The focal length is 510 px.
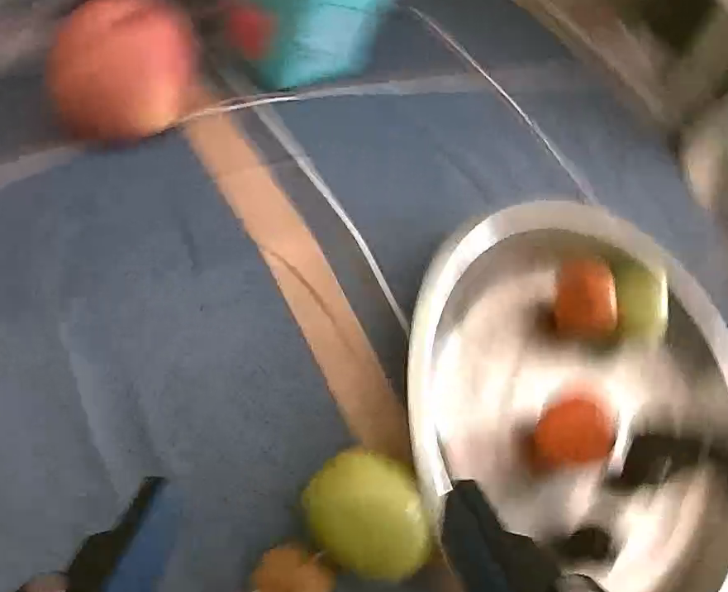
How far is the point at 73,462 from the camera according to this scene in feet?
0.514

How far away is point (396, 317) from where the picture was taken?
0.223 metres

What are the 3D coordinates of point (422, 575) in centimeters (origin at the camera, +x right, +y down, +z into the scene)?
(2.5, 10.7, 17.5)

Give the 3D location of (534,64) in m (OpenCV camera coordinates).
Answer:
(0.153, -0.204, 0.397)

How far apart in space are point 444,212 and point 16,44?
267 mm

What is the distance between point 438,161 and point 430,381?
0.150 metres

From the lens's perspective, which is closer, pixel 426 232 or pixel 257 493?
pixel 257 493

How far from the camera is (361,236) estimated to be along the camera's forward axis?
0.238m

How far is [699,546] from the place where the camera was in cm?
21.0

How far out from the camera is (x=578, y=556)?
7.61 inches

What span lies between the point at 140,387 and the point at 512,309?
178mm

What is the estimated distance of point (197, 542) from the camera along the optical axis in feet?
0.518

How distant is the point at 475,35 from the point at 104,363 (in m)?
0.385

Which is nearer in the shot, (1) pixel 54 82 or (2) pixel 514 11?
(1) pixel 54 82

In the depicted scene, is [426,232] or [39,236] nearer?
[39,236]

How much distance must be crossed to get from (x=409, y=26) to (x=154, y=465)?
1.177 ft

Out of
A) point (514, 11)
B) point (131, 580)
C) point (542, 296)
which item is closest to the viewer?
point (131, 580)

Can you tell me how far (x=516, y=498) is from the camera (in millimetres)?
203

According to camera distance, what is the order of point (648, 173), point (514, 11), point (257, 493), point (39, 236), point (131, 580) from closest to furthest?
point (131, 580) < point (257, 493) < point (39, 236) < point (648, 173) < point (514, 11)

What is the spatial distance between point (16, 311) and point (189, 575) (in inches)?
5.04

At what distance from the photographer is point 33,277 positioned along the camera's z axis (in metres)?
0.184

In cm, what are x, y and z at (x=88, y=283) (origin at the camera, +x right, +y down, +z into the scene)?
(-11.4, -0.7, 19.0)

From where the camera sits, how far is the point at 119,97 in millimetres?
200
